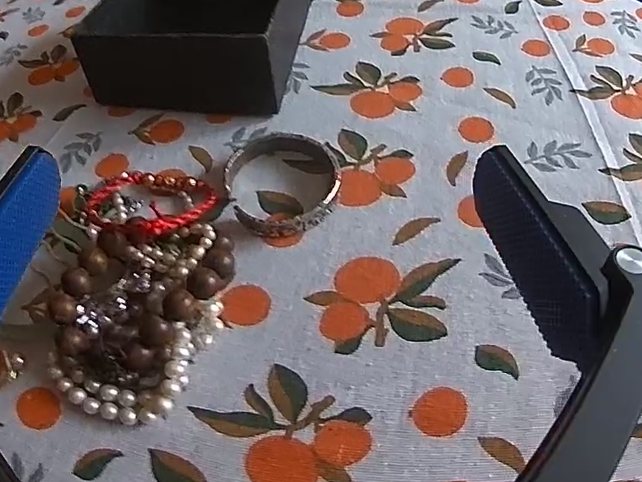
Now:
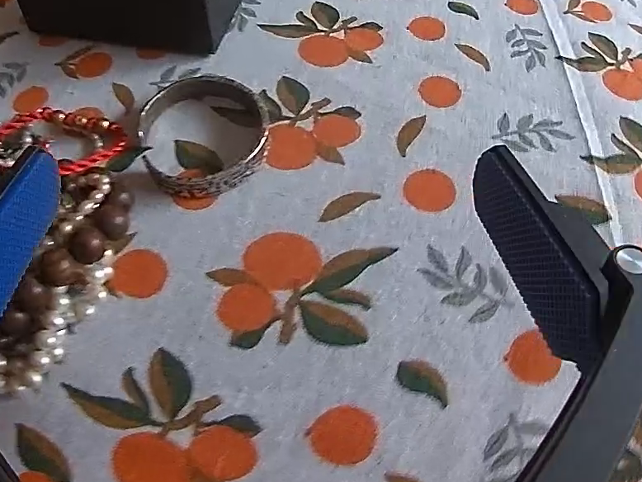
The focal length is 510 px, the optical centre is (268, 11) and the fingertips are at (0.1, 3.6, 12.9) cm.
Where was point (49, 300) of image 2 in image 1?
[174, 335]
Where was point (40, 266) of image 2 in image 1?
[163, 305]
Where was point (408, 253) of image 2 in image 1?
[469, 262]
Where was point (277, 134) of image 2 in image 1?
[345, 177]
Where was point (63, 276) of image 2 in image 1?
[186, 312]
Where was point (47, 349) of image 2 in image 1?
[175, 377]
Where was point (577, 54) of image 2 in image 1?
[587, 86]
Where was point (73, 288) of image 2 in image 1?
[189, 323]
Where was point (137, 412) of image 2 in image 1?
[262, 420]
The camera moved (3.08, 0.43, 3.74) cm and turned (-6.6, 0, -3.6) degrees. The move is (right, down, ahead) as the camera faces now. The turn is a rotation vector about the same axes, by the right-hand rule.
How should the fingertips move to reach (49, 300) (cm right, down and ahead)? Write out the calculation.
In image 1: (174, 335)
Lens distortion: too large to triangulate
Estimated depth ≈ 14.0 cm
Right of the camera ≈ -7.4 cm
Down from the camera ≈ 9.8 cm
Offset = (right, down, depth) - fingertips = (-7.4, 9.8, 14.0) - (0.1, 3.6, 12.9) = (-7.5, 6.2, 1.1) cm
Would closing now pinch that exact spot? no
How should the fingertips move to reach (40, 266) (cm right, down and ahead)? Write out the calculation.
In image 1: (163, 305)
Lens distortion: too large to triangulate
Estimated depth ≈ 14.6 cm
Right of the camera ≈ -7.8 cm
Down from the camera ≈ 8.8 cm
Offset = (right, down, depth) - fingertips = (-7.8, 8.8, 14.6) - (0.1, 3.6, 12.9) = (-7.9, 5.2, 1.7) cm
Would closing now pinch that exact spot? no
